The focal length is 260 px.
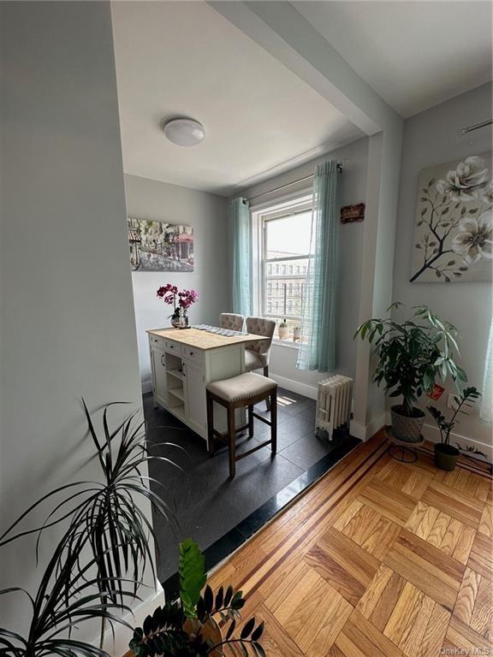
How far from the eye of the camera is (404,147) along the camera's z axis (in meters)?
2.04

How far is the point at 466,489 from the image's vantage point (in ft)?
5.43

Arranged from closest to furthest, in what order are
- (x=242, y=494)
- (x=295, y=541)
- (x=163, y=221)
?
(x=295, y=541) → (x=242, y=494) → (x=163, y=221)

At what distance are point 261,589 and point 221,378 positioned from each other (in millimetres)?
1210

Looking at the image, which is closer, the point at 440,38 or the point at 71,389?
the point at 71,389

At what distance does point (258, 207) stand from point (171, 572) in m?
3.44

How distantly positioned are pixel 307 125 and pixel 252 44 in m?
0.83

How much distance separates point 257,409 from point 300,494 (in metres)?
1.15

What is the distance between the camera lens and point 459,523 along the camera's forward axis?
1434 mm

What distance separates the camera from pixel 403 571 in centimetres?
121

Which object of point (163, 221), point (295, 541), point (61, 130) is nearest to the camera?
point (61, 130)

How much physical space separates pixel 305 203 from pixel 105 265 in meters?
2.72

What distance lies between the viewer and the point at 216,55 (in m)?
1.43

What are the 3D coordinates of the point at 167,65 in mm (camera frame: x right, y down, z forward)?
(-456, -1516, 1476)

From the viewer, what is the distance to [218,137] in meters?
2.20

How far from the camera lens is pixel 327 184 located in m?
2.38

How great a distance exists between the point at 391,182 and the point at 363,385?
1.64 m

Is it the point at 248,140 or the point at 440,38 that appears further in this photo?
the point at 248,140

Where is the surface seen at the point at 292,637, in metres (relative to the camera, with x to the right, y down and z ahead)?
(0.18, 1.19, 0.99)

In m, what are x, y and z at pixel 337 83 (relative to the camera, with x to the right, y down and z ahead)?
(0.52, -1.40, 1.46)

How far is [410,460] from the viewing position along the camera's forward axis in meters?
1.93

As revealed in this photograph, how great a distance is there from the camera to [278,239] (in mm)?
3404

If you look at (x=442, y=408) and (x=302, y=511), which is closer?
(x=302, y=511)
